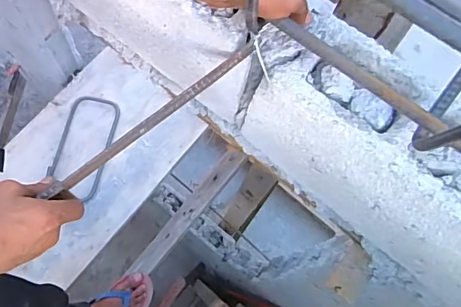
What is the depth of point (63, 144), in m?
1.233
